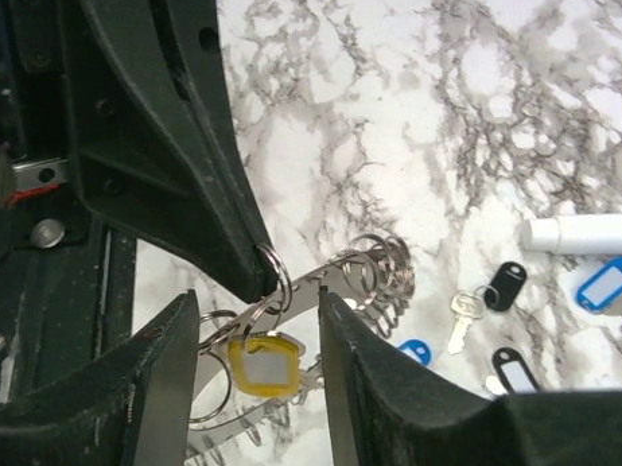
### Give me the side offset to the black tag at (508, 282), measured from the fingertips. Reply in plain English.
185 mm to the right, more or less.

### left/right distance from the fingertips to the blue tag at (621, 271)
Reply in plain English.
For the blue tag at (621, 271): 257 mm to the right.

### remaining fingertip advance to the blue tag at (621, 271)? Reply in plain English.
143 mm from the fingertips.

### Looking at the image, how far left or right of the fingertips is the yellow-tagged key? Reply in plain English.
Approximately 2 mm to the right.

### Quick check: fingertips to the black tag at (508, 282), along the approach axis, how far? Reply in plain English.
Approx. 153 mm.

### Give me the depth of the yellow-tagged key. Reply in plain English.
165 mm from the camera.

